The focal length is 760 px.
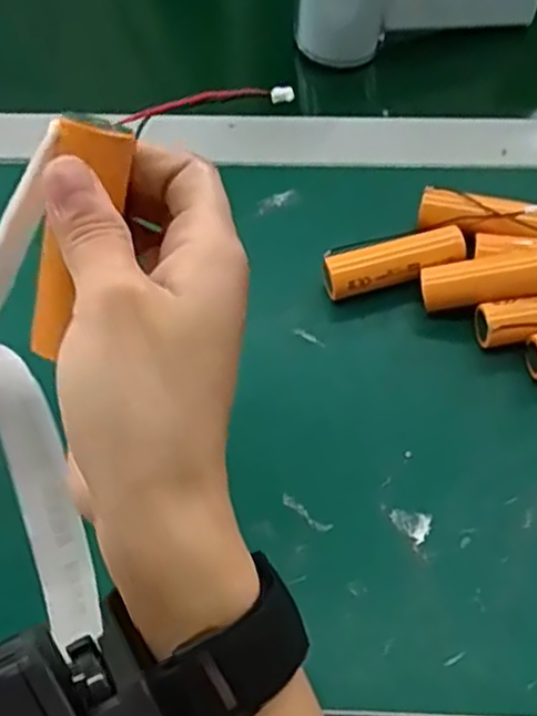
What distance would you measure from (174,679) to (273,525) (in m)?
0.15

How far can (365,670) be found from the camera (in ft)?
0.97

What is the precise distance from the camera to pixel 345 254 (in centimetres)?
38.8

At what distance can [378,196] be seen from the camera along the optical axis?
42.5cm

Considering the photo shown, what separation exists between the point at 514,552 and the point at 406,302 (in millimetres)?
142

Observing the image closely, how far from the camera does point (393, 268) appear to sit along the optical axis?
0.39 meters

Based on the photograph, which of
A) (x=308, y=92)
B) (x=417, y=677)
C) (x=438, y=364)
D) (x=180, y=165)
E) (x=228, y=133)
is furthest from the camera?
(x=308, y=92)

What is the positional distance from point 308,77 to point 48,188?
340 mm

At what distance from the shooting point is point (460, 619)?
1.001ft

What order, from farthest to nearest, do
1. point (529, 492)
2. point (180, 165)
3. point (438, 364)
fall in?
1. point (438, 364)
2. point (529, 492)
3. point (180, 165)

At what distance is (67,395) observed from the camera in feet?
0.62

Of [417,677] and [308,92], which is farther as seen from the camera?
[308,92]

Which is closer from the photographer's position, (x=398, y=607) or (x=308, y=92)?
(x=398, y=607)

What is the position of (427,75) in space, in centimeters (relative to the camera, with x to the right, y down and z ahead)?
(17.1, -29.9, 84.4)

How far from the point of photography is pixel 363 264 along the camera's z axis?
1.269 feet

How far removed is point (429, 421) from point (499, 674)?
0.390 ft

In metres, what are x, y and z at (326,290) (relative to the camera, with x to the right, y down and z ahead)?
(0.030, -0.034, 0.394)

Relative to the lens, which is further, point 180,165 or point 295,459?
point 295,459

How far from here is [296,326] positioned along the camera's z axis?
1.275 ft

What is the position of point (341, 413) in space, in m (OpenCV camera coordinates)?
(0.035, 0.027, 0.363)

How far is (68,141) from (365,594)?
20.9cm

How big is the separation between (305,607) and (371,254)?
179 millimetres

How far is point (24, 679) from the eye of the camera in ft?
0.55
